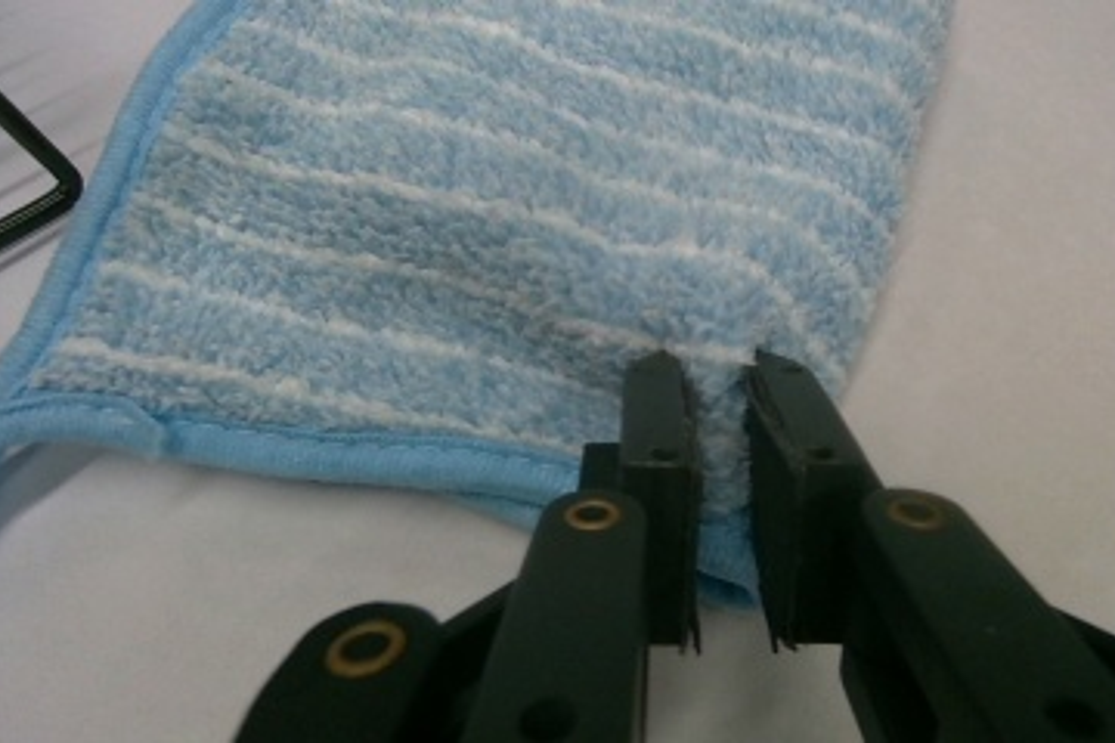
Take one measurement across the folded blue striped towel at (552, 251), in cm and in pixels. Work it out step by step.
Real span ≈ 12.8 cm
Opposite edges: (98, 173), (873, 306)
Apparent span = √((873 - 98)² + (306 - 173)²) = 786 px
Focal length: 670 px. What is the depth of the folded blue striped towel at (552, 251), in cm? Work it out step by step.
Distance = focal length × real span / apparent span = 670 × 12.8 / 786 = 10.9 cm
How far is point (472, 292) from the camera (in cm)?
10.1
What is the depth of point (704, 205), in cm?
11.3
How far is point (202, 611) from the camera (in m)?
0.105
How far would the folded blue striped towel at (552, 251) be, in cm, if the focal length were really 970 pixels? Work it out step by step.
Distance = focal length × real span / apparent span = 970 × 12.8 / 786 = 15.8 cm
